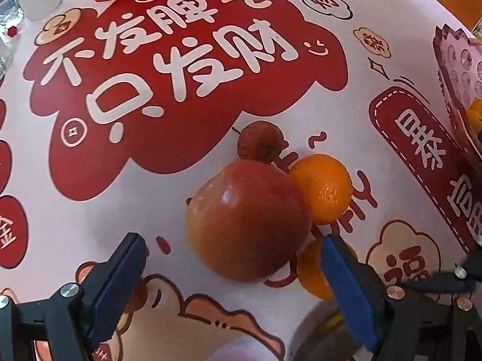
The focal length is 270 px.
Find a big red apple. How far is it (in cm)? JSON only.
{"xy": [247, 220], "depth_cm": 11.9}
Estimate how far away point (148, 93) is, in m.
0.215
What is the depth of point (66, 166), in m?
0.184
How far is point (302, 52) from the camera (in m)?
0.247
